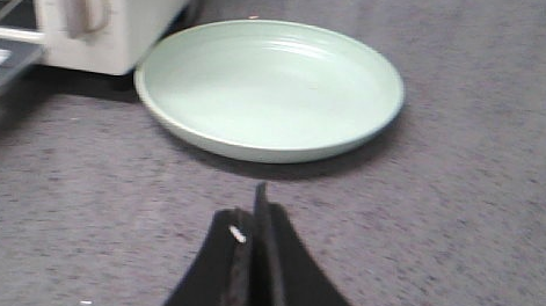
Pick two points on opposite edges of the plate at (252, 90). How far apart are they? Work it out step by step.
Actual size ≈ 18.9 cm
Edge pixels: (138, 91), (402, 91)
Size in pixels = 402 - 138 = 264 px
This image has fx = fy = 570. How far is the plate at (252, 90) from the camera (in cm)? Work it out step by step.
Distance = focal length · actual size / size in pixels = 570 · 18.9 / 264 = 40.8 cm
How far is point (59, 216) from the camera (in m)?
0.33
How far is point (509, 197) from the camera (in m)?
0.36
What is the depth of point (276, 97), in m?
0.45
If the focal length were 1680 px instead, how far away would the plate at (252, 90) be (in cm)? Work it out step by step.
Distance = focal length · actual size / size in pixels = 1680 · 18.9 / 264 = 120.3 cm
